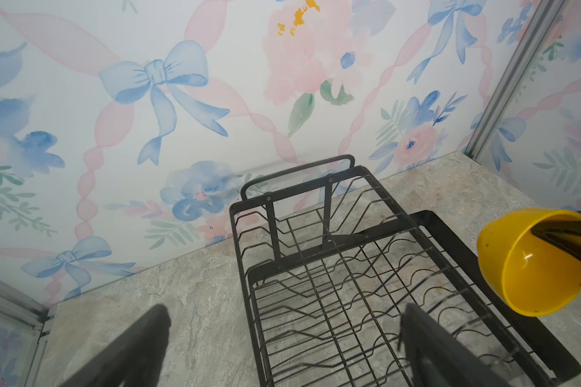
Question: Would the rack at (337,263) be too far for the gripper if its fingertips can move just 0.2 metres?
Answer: yes

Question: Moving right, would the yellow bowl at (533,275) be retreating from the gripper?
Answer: yes

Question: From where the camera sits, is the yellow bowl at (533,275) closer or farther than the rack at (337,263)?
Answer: closer

